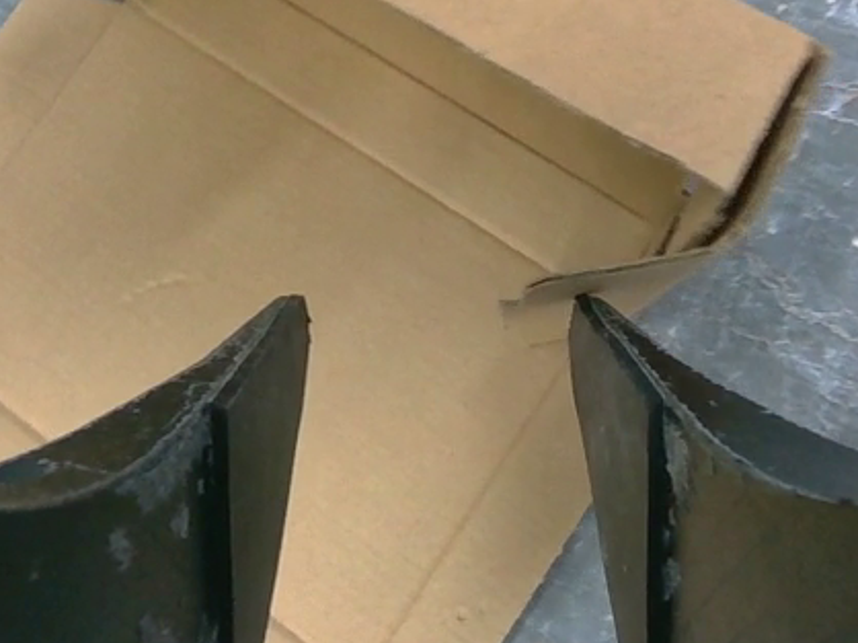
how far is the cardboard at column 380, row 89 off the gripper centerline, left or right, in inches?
left: 0.7 inches
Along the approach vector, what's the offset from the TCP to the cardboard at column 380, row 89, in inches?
4.6 inches
